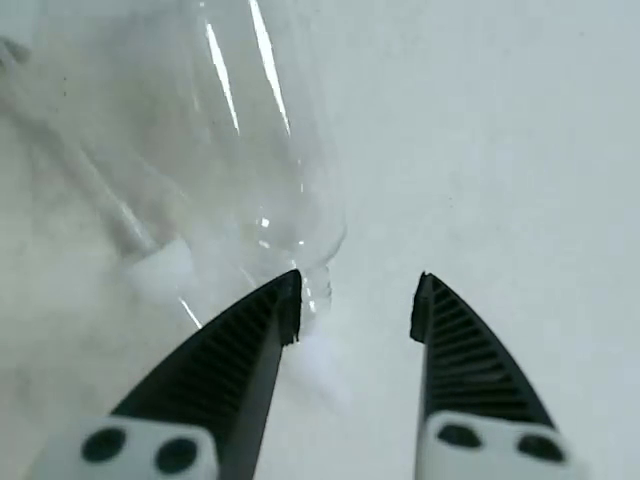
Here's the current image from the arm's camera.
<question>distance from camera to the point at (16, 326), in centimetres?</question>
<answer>Looks like 16.4 cm.</answer>
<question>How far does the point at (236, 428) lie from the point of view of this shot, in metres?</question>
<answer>0.084 m.</answer>
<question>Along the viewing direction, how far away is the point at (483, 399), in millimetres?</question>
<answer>Close to 87 mm.</answer>
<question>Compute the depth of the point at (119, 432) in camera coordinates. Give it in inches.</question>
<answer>The camera is 3.0 in from the point at (119, 432).</answer>
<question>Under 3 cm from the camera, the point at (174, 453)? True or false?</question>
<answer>false</answer>
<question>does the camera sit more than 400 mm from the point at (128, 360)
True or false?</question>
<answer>false</answer>
